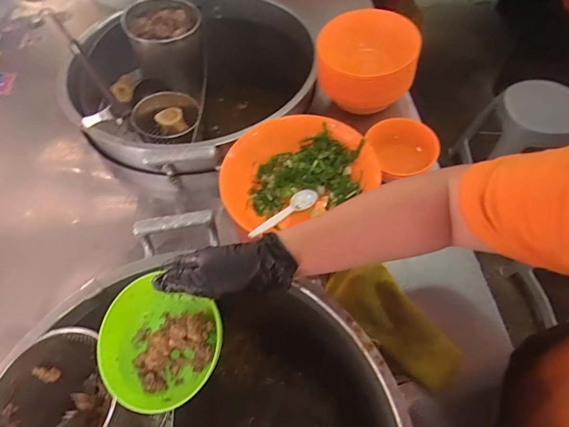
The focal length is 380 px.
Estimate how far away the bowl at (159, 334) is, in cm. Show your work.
Opposite edges: (158, 270), (157, 413)
Actual size parallel to the image plane ≈ 15.0 cm
Size in the image = √((158 − 157)² + (413 − 270)²) = 143 px
Depth = focal length × actual size / size in the image = 380 × 15.0 / 143 = 39.9 cm
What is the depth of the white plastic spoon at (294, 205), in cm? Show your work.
Opposite edges: (248, 234), (318, 195)
Actual size parallel to the image plane ≈ 11.2 cm
Size in the image = √((318 − 248)² + (234 − 195)²) = 80 px
Depth = focal length × actual size / size in the image = 380 × 11.2 / 80 = 53.2 cm
